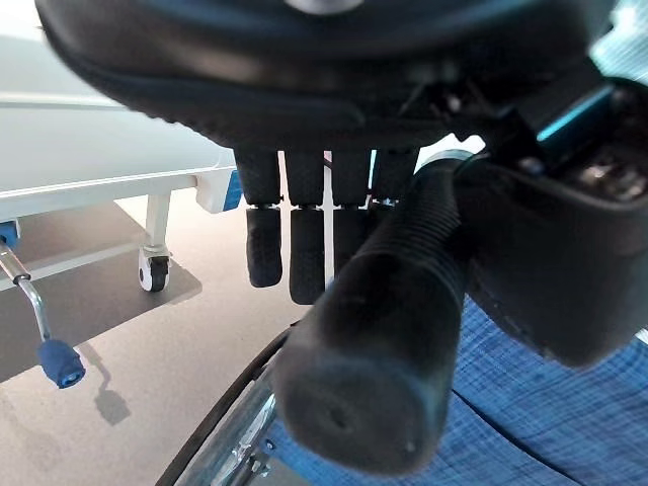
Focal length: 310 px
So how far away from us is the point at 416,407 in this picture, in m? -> It's 0.042 m away.
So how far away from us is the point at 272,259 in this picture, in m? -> It's 0.131 m away.
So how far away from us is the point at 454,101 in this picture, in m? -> It's 0.059 m away.
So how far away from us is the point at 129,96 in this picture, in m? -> It's 0.061 m away.
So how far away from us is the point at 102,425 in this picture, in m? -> It's 0.578 m away.
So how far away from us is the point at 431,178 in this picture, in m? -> It's 0.092 m away.
